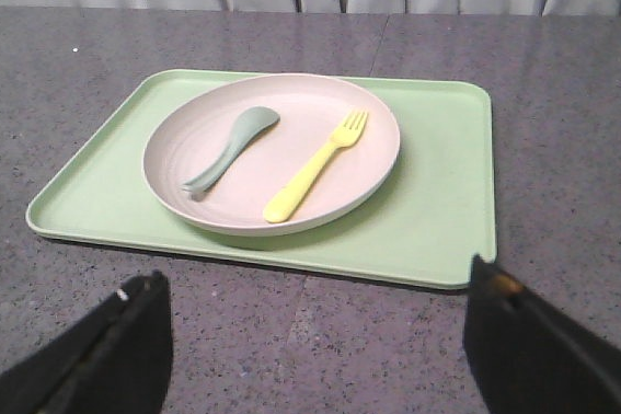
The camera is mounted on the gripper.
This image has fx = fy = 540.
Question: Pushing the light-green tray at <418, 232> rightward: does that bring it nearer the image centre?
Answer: No

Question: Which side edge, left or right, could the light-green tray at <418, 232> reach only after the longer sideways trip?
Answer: Left

